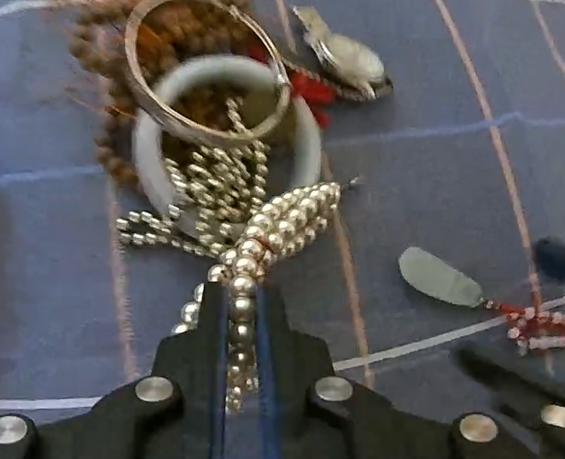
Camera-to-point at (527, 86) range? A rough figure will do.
Around 23 cm.
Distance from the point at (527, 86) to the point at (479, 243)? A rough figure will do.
Around 10 cm.
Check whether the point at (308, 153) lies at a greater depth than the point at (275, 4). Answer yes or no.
No.
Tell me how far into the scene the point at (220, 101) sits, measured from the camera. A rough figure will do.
Around 18 cm.
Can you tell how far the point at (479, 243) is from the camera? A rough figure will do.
Around 20 cm.
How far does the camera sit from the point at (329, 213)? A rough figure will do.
Around 17 cm.
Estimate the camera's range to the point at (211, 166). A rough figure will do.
Around 17 cm.
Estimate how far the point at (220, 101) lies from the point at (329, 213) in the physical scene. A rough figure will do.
Around 6 cm.
